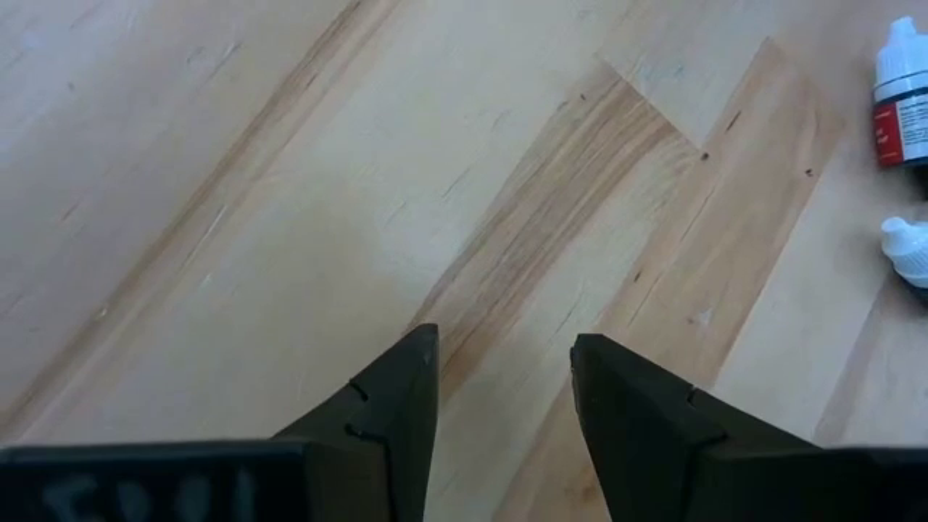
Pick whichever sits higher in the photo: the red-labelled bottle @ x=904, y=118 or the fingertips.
In the photo, the red-labelled bottle @ x=904, y=118 appears higher than the fingertips.

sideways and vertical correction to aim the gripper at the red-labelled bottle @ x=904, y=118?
That's 13.1 centimetres to the right and 4.9 centimetres up.

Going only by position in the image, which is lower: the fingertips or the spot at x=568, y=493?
The spot at x=568, y=493 is lower in the image.

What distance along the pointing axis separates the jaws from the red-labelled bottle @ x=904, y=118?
Looks like 6.1 centimetres.

